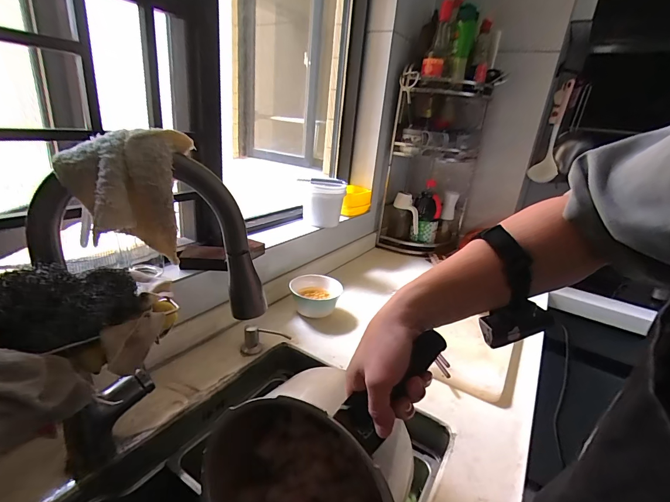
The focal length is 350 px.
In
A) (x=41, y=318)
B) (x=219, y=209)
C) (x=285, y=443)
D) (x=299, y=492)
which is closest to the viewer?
(x=41, y=318)

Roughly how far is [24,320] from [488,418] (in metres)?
0.65

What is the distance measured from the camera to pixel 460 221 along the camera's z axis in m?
1.38

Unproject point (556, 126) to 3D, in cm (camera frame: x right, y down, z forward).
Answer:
(76.7, -43.3, 120.6)

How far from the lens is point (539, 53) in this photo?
1.13 metres

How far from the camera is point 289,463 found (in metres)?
0.48

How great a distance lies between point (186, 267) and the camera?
0.68 m

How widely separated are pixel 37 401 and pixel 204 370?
1.306 feet

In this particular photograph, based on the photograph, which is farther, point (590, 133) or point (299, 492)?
point (590, 133)

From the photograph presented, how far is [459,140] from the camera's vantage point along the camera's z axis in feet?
4.00

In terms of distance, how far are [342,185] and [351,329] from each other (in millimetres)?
435

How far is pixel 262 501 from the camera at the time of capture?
1.474 feet

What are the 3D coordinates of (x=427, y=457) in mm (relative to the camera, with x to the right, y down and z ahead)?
(156, 349, 589)

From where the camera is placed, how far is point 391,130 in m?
1.25

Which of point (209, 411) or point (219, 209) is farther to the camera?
point (209, 411)

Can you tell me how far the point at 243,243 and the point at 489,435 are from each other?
1.631 ft

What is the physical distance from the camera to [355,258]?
1.21 m

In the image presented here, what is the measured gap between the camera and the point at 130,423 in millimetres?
520

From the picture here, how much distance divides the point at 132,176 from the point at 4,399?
0.644 feet

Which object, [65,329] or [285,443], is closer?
[65,329]

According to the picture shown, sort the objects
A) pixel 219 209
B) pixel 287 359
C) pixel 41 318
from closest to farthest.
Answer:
pixel 41 318, pixel 219 209, pixel 287 359

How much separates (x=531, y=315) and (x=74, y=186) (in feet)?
1.56

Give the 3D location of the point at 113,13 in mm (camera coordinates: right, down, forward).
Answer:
(-337, -362, 531)
